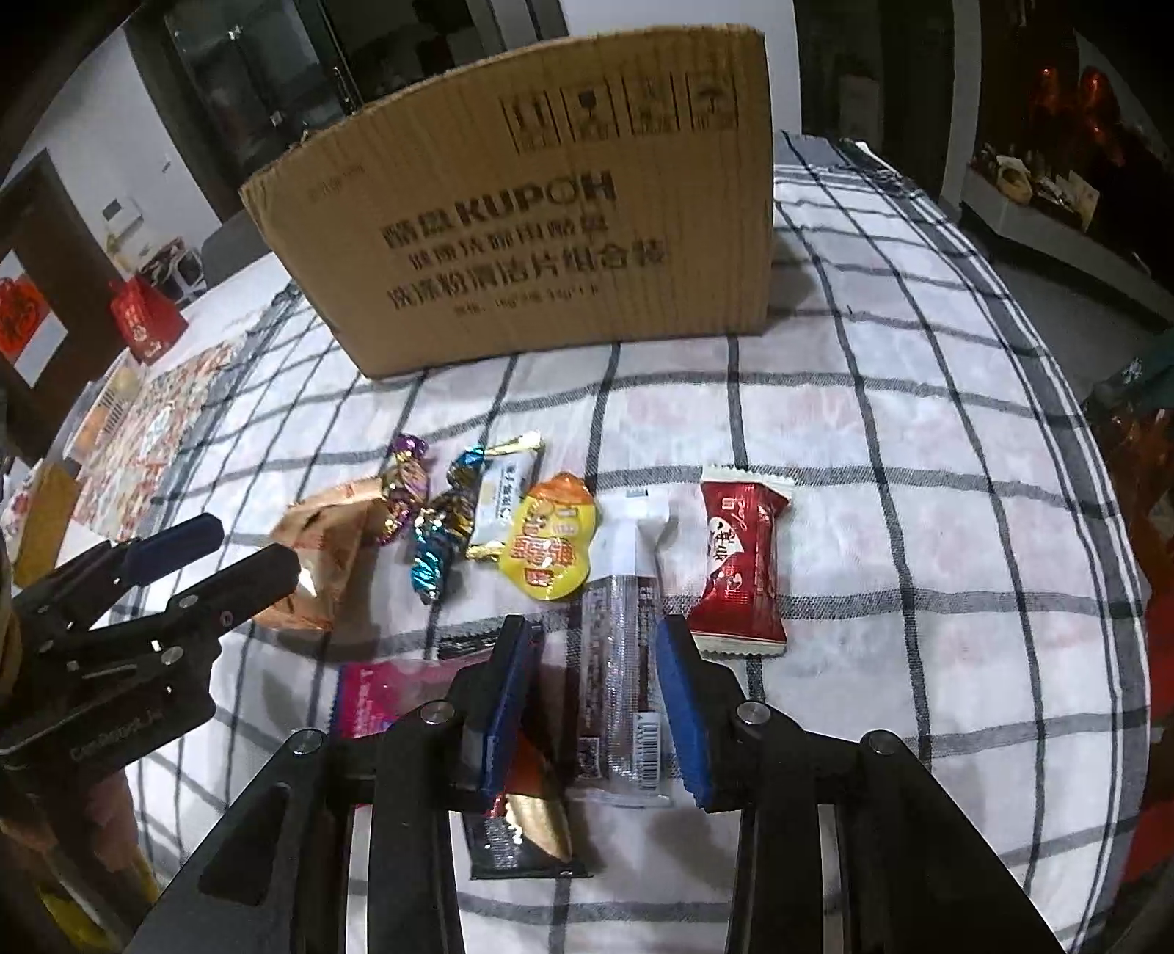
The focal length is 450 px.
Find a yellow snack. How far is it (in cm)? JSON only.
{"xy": [544, 558], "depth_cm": 15.3}
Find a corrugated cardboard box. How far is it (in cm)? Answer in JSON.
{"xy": [556, 194], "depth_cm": 14.4}
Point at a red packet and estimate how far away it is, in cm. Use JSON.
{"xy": [735, 617], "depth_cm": 13.3}
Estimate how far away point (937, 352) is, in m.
0.180
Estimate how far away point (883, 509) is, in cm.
15.0
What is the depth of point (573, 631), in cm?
15.4
